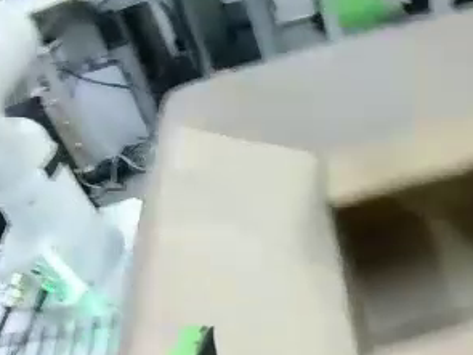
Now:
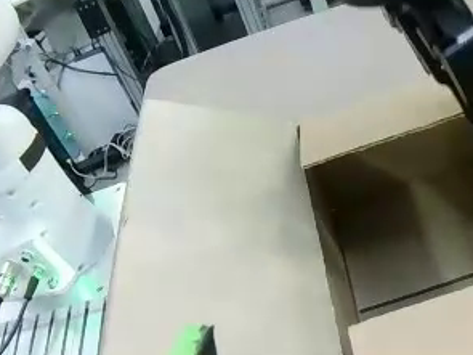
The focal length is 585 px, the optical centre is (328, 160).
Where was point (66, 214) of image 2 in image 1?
[80, 228]
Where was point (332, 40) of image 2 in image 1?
[353, 70]
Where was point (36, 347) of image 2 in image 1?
out of view
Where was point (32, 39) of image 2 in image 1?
[47, 47]
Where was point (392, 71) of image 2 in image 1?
[411, 104]
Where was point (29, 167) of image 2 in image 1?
[47, 179]
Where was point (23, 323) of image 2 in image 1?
[30, 334]
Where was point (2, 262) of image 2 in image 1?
[12, 273]
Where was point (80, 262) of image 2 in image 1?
[91, 277]
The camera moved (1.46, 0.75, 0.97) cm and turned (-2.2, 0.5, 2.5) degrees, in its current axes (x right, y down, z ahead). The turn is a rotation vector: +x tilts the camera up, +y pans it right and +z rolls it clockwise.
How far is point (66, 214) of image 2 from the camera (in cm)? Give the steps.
In image 1: (80, 228)
Lens distortion: too large to triangulate
Depth ~ 81.4 cm
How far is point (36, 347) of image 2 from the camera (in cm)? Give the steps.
In image 1: out of view, so can't triangulate
Depth ~ 73.4 cm
